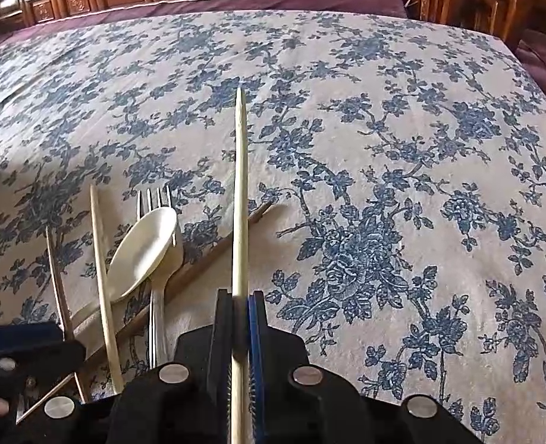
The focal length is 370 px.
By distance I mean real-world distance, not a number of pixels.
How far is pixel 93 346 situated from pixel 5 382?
78mm

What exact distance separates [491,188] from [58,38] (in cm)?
74.6

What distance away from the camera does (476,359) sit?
0.511ft

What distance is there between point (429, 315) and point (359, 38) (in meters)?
0.377

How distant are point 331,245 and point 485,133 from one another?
0.630 ft

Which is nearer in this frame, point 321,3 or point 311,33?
point 311,33

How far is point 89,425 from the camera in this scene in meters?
0.064

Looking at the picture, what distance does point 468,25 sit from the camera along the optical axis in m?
0.540

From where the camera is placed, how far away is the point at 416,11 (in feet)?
2.659

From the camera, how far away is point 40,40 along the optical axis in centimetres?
58.6

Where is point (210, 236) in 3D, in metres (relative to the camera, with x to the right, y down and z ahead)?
(-0.038, 0.009, 0.218)

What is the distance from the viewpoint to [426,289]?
7.30 inches

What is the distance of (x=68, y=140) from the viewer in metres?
0.303

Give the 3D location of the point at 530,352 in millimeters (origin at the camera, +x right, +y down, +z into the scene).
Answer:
(140, 70, 153)

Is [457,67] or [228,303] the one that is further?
[457,67]

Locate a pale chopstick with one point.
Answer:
(238, 227)

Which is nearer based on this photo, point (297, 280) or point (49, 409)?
point (49, 409)

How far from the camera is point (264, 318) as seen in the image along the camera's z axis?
106mm
